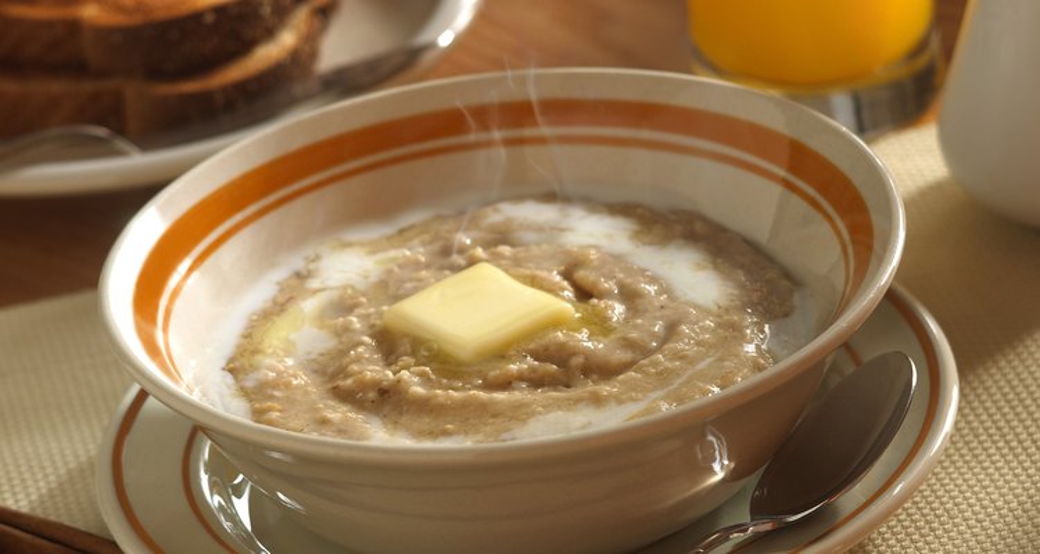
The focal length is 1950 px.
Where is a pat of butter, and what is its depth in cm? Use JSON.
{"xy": [477, 313], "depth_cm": 43.3}
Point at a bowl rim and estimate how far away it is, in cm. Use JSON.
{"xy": [542, 443], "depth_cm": 35.5}
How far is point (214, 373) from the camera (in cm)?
43.8
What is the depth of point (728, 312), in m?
0.431
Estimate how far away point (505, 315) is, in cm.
43.0
